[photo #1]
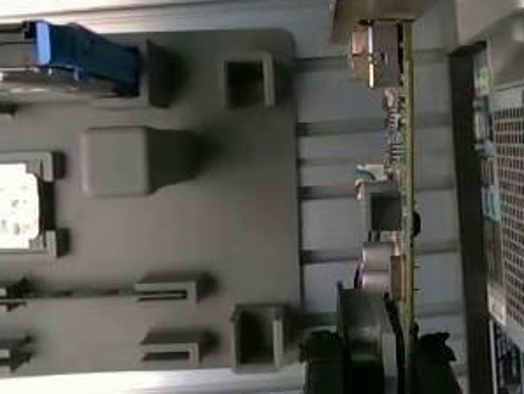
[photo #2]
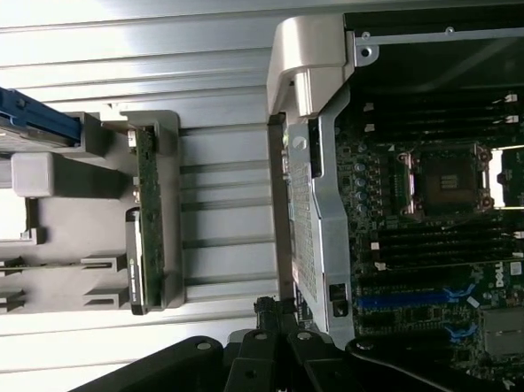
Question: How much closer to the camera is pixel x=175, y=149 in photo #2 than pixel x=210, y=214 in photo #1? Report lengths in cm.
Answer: 6.8

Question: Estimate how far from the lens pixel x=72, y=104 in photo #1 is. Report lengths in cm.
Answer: 43.3

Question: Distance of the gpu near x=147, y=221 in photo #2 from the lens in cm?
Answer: 29.9

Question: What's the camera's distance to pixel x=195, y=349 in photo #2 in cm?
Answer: 9.6

